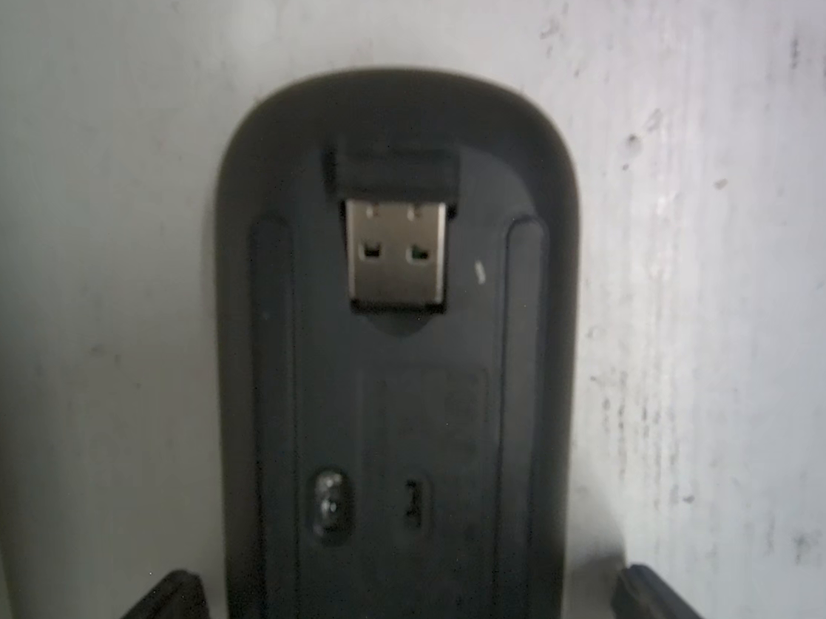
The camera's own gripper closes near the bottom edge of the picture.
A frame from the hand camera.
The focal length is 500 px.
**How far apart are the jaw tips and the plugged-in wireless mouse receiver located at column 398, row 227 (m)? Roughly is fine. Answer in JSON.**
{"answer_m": 0.07}

